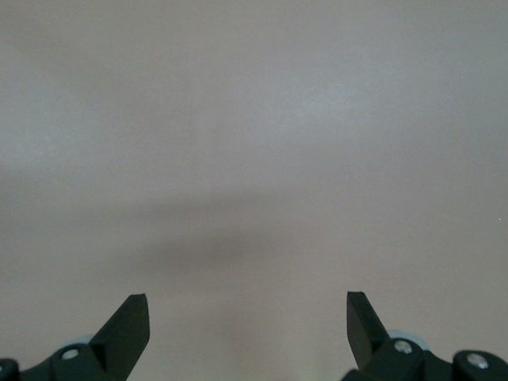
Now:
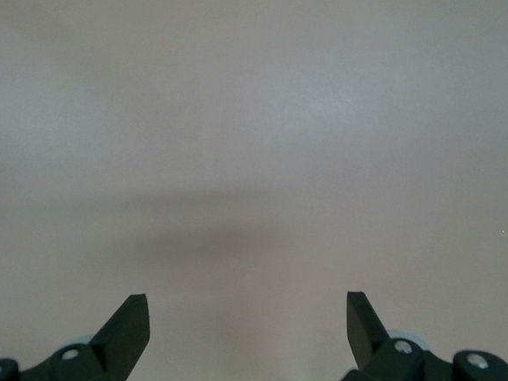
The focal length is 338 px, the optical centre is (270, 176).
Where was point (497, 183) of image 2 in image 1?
[491, 173]
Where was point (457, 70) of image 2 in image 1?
[445, 62]
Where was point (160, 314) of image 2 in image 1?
[164, 317]
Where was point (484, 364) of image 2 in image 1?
on the gripper
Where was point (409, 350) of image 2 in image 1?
on the gripper
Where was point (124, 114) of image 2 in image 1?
[120, 121]
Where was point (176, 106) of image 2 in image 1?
[170, 111]
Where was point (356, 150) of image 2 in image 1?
[349, 146]
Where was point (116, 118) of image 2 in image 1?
[112, 126]
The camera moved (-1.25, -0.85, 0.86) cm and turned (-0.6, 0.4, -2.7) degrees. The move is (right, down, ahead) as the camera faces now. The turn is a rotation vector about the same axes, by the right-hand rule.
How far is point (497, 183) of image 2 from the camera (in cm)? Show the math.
Match in image 1: (491, 173)
Lens distortion: small
Corrected for the turn = (491, 173) rotated by (0.6, -0.4, 2.7) degrees = (488, 180)
Parallax in x = 488 - 497 = -9 px, too small to triangulate
Depth ≈ 63.3 cm
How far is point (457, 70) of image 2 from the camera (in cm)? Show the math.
Match in image 1: (445, 62)
Lens distortion: small
Corrected for the turn = (445, 62) rotated by (0.6, -0.4, 2.7) degrees = (448, 67)
Parallax in x = 448 - 457 = -9 px, too small to triangulate
Depth ≈ 60.8 cm
